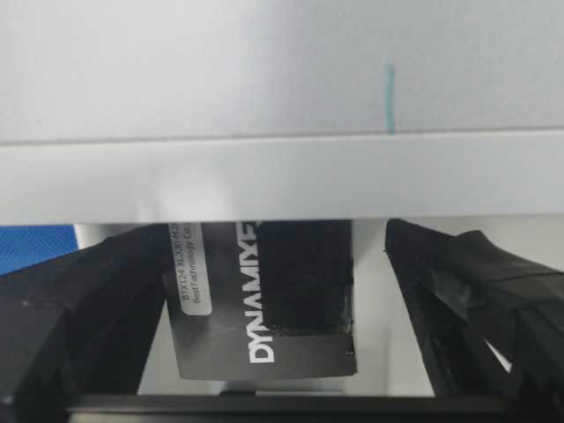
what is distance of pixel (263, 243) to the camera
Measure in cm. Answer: 13.3
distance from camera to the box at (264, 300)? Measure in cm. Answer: 13.9
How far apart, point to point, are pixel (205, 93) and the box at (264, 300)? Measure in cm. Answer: 6.0
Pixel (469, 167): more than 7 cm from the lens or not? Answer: Yep
